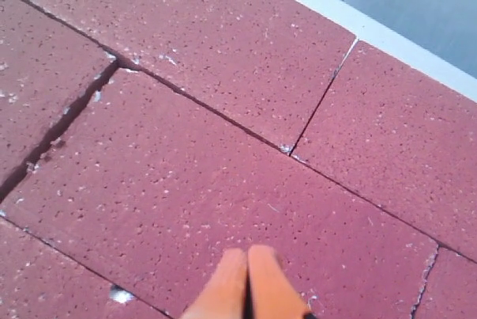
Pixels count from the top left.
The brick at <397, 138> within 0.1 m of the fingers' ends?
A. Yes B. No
B

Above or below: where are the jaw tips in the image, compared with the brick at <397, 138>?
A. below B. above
A

